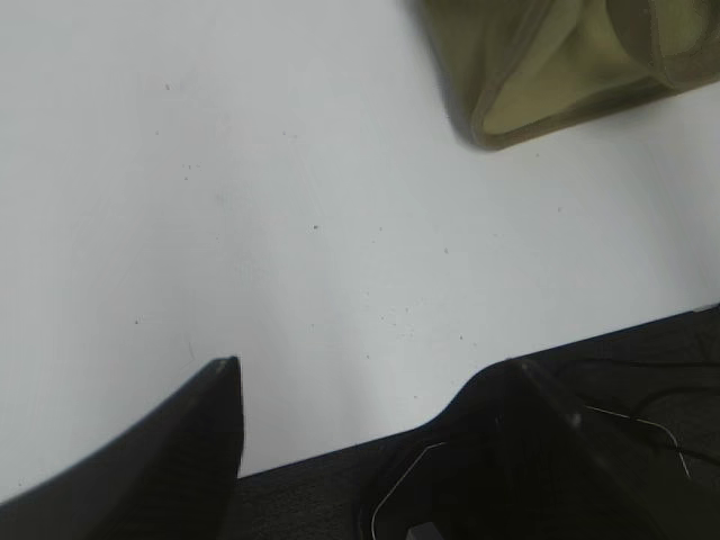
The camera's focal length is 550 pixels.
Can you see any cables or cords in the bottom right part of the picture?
Yes, there are thin cable-like cords in the bottom right.
Please tell me the depth of the point at (x=685, y=465) as seen from the camera. Answer in centimeters. Round it.
105 cm
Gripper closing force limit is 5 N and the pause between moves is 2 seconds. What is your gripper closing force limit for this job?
The gripper closing force limit is 5 N.
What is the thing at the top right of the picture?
It is an olive-green item that looks like fabric, with a darker edging.
What distance is the point at (x=541, y=79) from the camera at (centimeters)? Round it.
32 cm
Estimate, in the real 3D scene, the distance from the point at (x=406, y=83) to the point at (x=541, y=79). Answer in centimeters. Round it.
9 cm
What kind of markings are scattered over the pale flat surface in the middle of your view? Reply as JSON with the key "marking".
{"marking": "small dark specks"}
How far would I have to move to get from the point at (x=484, y=374) to the point at (x=685, y=465) in a straight line (centimeters)? Round it.
95 cm
